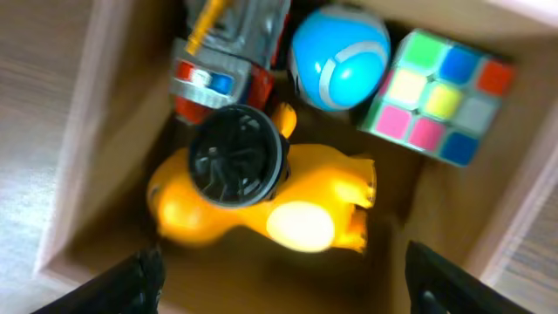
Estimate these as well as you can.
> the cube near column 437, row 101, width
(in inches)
2.3 inches.
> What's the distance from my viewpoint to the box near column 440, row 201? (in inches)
6.4 inches.
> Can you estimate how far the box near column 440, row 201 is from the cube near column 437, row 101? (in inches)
2.3 inches.
